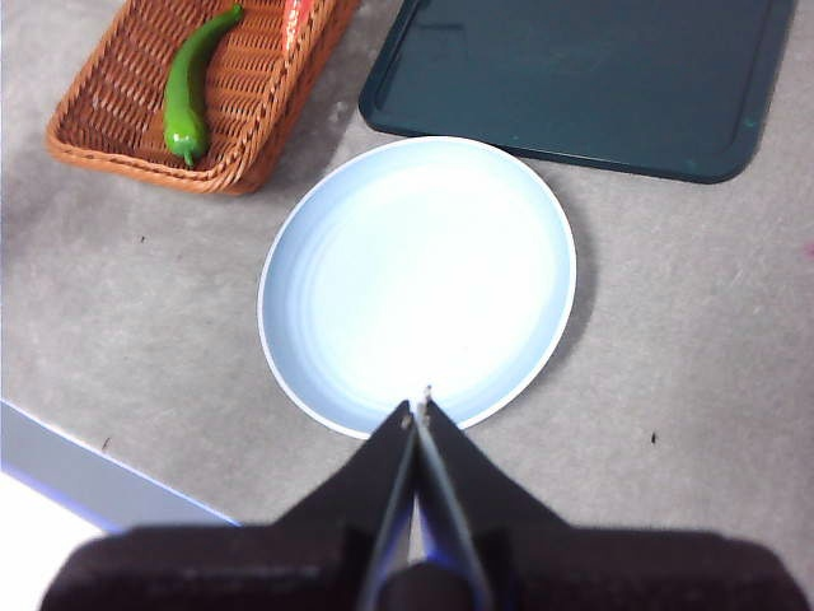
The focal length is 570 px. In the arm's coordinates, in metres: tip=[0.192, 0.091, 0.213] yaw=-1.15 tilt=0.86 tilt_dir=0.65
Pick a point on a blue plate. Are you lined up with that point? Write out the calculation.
Blue plate: pixel (419, 283)
Spot straight below the gripper: (515, 528)
Gap right in the image ≈ -0.050 m
Gap up in the image ≈ 0.146 m
Image right, in the arm's axes = (cos(yaw), sin(yaw)) = (cos(-1.15), sin(-1.15)) = (0.408, -0.913)
Image up, in the arm's axes = (-sin(yaw), cos(yaw)) = (0.913, 0.408)
Move = gap right × image right + gap up × image up = -0.050 × (0.408, -0.913) + 0.146 × (0.913, 0.408) = (0.113, 0.105) m
New position = tip + move = (0.192, 0.091) + (0.113, 0.105) = (0.305, 0.196) m
Length of the move = √(0.113² + 0.105²) = 0.154 m
Lined up (within 0.02 m)? 0.154 ≥ 0.02, so no
